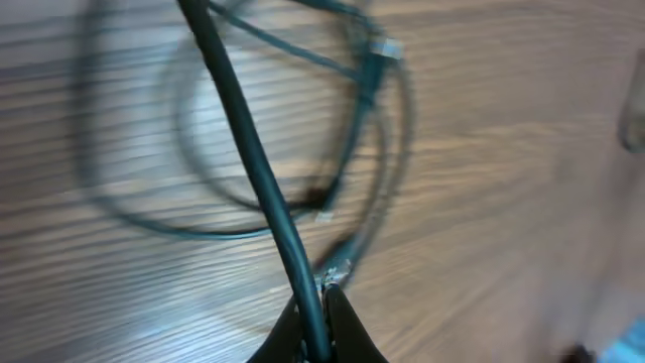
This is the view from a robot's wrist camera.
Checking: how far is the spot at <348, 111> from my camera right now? 22.0cm
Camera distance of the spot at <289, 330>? 6.5cm
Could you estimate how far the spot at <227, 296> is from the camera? 19.8cm
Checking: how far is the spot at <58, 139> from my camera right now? 14.6cm
